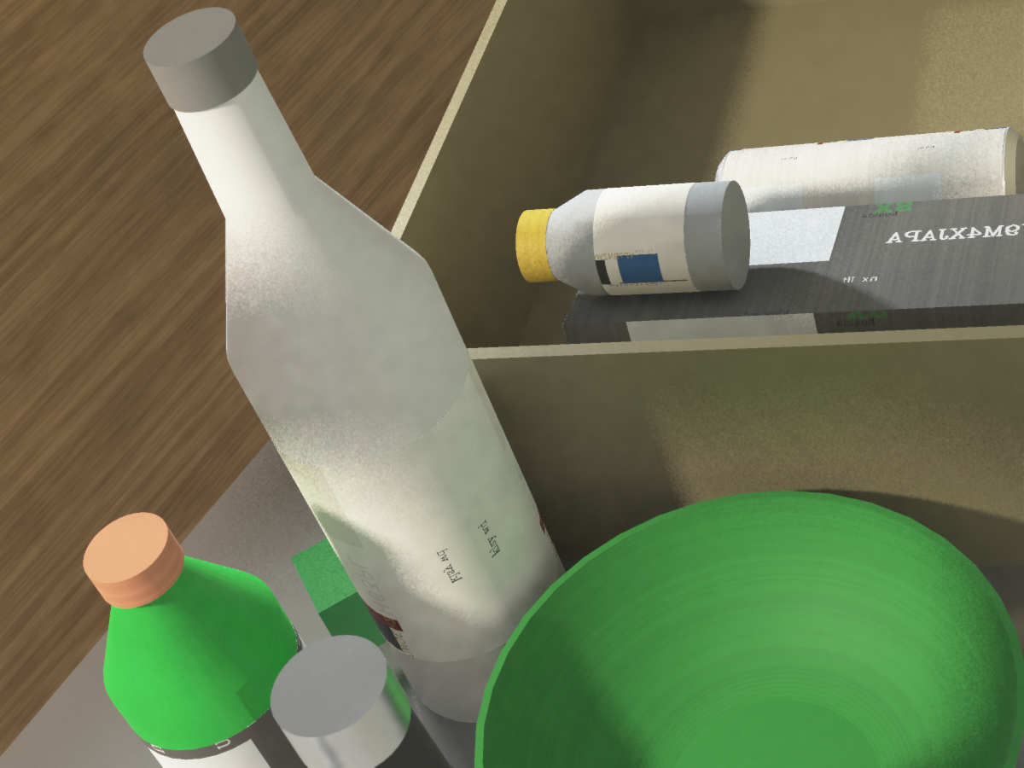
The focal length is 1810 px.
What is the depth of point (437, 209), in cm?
78.5
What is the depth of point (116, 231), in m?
1.037
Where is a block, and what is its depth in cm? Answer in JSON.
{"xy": [334, 593], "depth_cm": 73.8}
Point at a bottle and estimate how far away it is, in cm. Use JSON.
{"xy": [190, 649], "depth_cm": 59.6}
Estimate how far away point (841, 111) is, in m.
0.917
